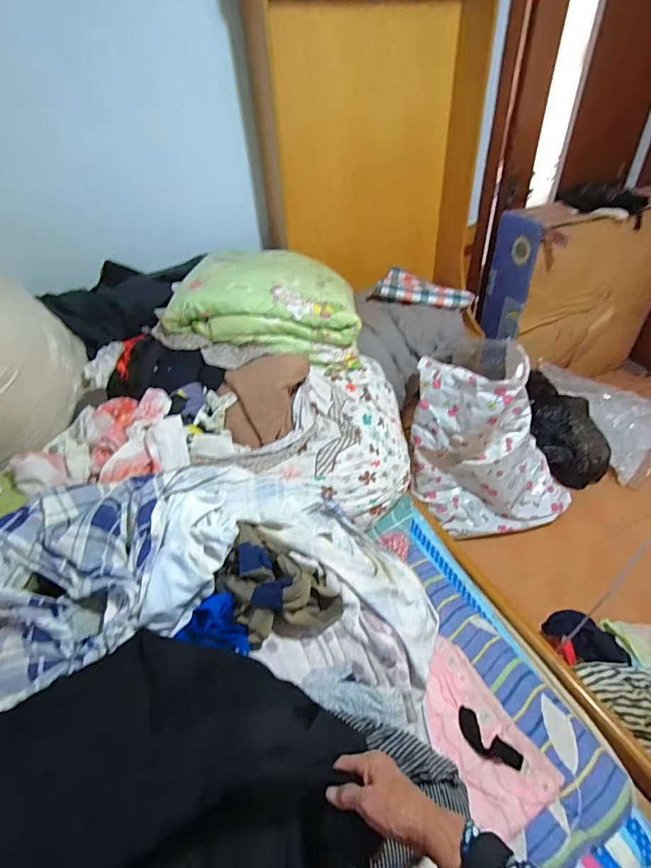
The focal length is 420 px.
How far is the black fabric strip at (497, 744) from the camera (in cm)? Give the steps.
Endpoints: (458, 715), (520, 770)
Physical span ≈ 14.7 cm
Apparent span = sqrt((520 - 458)^2 + (770 - 715)^2) = 83 px
Distance from the camera = focal length * physical span / apparent span = 420 * 14.7 / 83 = 74.4 cm
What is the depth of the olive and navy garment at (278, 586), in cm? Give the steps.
Endpoints: (241, 522), (312, 637)
Physical span ≈ 22.1 cm
Apparent span = sqrt((312 - 241)^2 + (637 - 522)^2) = 135 px
Distance from the camera = focal length * physical span / apparent span = 420 * 22.1 / 135 = 68.8 cm
